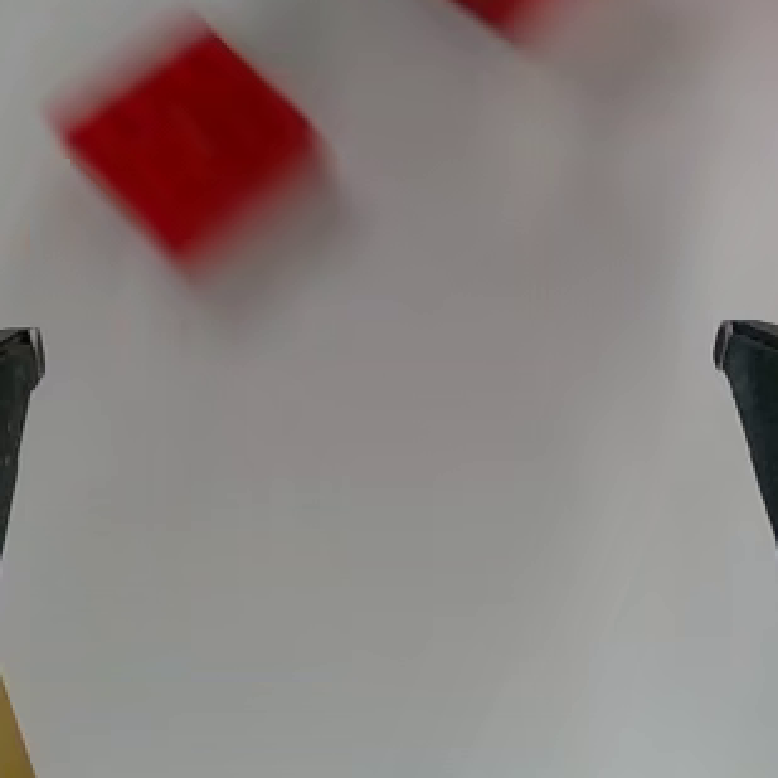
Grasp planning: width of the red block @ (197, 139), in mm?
~30 millimetres
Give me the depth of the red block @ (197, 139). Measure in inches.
~6.3 inches
